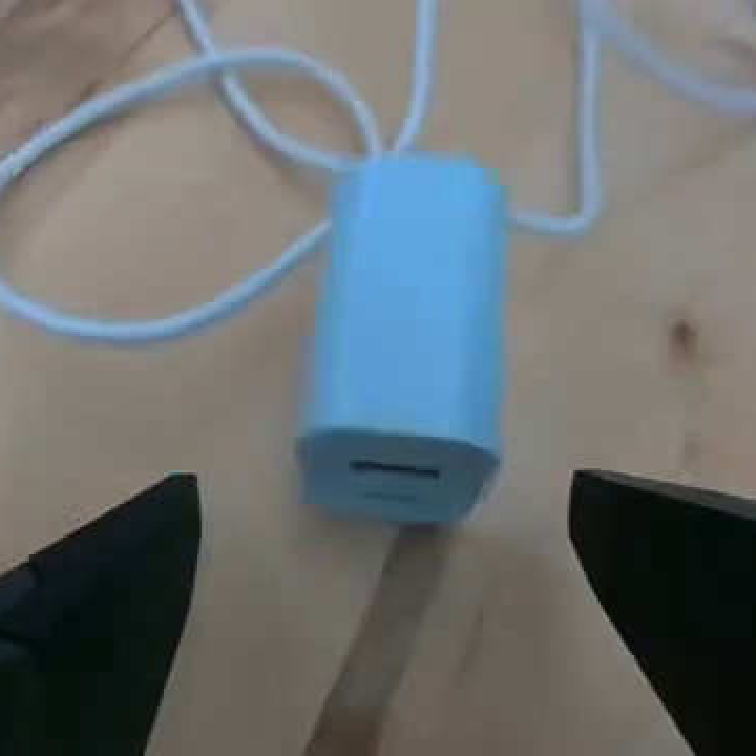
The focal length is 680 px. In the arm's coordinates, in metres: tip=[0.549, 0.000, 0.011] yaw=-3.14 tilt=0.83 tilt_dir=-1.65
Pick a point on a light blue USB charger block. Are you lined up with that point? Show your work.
Light blue USB charger block: at (404, 345)
Where the gripper would land, going straight down: (386, 497)
Offset right in the picture: about 0.000 m
Offset up in the picture: about 0.016 m
Picture right, in the arm's axes = (cos(yaw), sin(yaw)) = (cos(-3.14), sin(-3.14)) = (-1.000, -0.002)
Picture up, in the arm's axes = (-sin(yaw), cos(yaw)) = (0.002, -1.000)
Move = offset right * picture right + offset up * picture up = 0.000 * (-1.000, -0.002) + 0.016 * (0.002, -1.000) = (0.000, -0.016) m
Goal = tip + move = (0.549, 0.000) + (0.000, -0.016) = (0.549, -0.016) m
Length of the move = sqrt(0.000^2 + (-0.016)^2) = 0.016 m
Lined up (within 0.02 m)? 0.016 < 0.02, so yes
